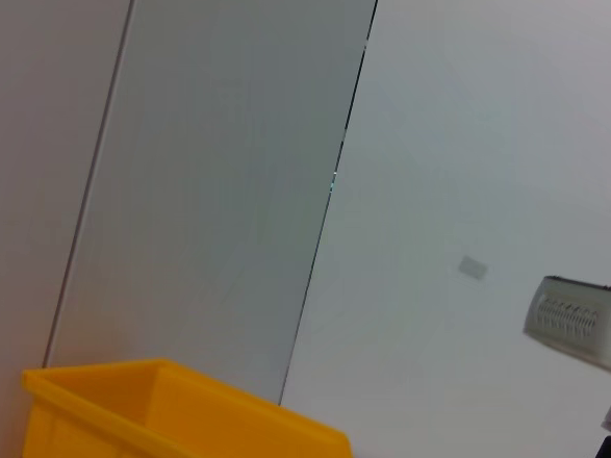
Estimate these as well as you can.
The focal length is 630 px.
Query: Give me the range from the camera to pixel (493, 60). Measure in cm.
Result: It's roughly 73.4 cm from the lens.
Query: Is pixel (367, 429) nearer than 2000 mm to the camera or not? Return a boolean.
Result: True
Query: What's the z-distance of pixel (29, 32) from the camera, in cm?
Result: Depth: 39.6 cm.
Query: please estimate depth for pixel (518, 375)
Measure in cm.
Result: I'd estimate 69.8 cm.
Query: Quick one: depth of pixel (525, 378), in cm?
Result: Pixel (525, 378) sits about 69.6 cm away.
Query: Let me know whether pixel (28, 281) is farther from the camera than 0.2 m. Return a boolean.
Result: True
